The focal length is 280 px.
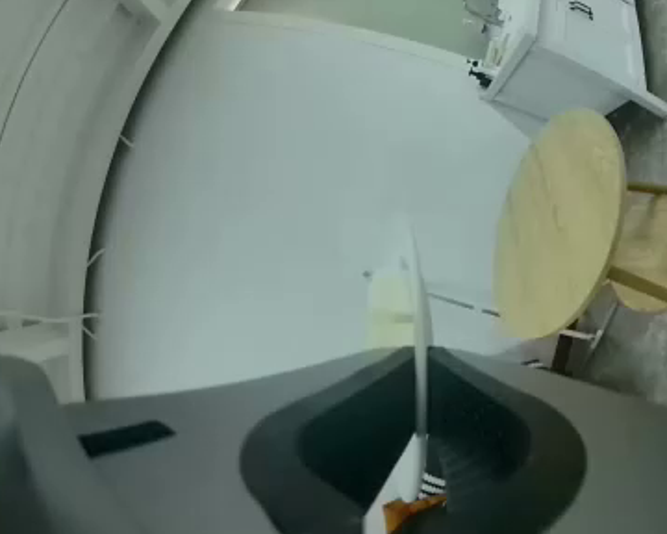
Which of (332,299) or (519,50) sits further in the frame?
(332,299)

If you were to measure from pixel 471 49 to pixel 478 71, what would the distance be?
0.336m

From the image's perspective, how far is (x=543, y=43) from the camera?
0.564 meters

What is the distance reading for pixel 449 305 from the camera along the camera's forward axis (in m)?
1.148

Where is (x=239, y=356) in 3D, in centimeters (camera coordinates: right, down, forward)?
(-43.6, 41.0, 134.4)

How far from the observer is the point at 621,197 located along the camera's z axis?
0.828 ft

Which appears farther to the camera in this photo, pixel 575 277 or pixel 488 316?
pixel 488 316

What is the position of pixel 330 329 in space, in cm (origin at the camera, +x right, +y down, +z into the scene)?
(-1.7, 26.6, 124.9)

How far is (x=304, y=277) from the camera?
49.17 inches

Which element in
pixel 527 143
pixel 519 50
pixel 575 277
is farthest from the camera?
pixel 527 143

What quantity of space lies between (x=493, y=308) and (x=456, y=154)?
71.7 cm

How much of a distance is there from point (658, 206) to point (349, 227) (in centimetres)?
113.1

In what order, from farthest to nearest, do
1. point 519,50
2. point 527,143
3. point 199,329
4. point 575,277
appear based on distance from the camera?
point 199,329 > point 527,143 > point 519,50 > point 575,277

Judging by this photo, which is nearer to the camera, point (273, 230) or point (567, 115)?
point (567, 115)

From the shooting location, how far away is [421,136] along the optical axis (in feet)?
3.583

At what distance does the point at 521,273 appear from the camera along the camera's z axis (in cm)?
57.3

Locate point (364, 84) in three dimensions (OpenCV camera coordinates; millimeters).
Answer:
(93, -823, 1121)

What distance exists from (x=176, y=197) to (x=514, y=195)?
1450mm

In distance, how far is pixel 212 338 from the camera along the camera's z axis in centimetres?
136.3

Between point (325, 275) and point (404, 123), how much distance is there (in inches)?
29.55

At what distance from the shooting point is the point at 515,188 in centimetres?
67.1

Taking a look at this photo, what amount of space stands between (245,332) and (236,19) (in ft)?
5.213

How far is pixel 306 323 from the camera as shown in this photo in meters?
1.267
